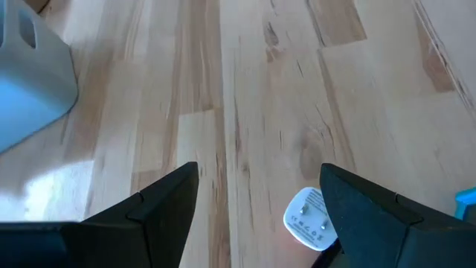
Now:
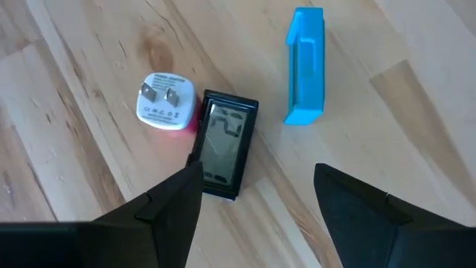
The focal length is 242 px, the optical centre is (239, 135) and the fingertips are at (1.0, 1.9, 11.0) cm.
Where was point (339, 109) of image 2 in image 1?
out of view
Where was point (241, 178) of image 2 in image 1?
out of view
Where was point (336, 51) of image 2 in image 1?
out of view
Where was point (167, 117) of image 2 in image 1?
[310, 236]
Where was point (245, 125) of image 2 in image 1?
out of view
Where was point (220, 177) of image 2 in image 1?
out of view
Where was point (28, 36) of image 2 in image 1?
[213, 102]
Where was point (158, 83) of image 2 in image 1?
[312, 198]
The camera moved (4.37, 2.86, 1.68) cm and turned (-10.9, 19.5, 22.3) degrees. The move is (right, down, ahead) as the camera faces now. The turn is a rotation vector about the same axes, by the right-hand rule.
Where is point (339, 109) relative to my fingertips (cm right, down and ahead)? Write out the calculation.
Match in image 1: out of view, so can't triangulate
Depth: about 16.4 cm
Right of the camera = (x - centre x) * depth / focal length = (339 - 239) * 16.4 / 242 = 6.8 cm
Down from the camera = (y - centre y) * depth / focal length = (109 - 135) * 16.4 / 242 = -1.8 cm
Offset = (right, down, depth) - fingertips = (6.8, -1.8, 16.4) - (1.0, 1.9, 11.0) = (5.8, -3.7, 5.4) cm
Between the fingers? no
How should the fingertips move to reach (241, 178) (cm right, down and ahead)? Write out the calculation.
Match in image 1: out of view, so can't triangulate
Depth: about 14.6 cm
Right of the camera = (x - centre x) * depth / focal length = (241 - 239) * 14.6 / 242 = 0.1 cm
Down from the camera = (y - centre y) * depth / focal length = (178 - 135) * 14.6 / 242 = 2.6 cm
Offset = (right, down, depth) - fingertips = (0.1, 2.6, 14.6) - (1.0, 1.9, 11.0) = (-0.9, 0.7, 3.6) cm
Between the fingers? no
